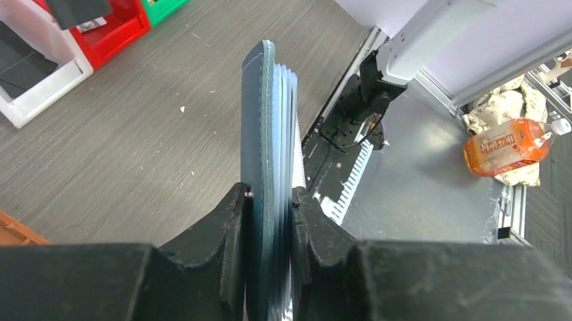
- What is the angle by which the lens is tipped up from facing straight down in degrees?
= 36
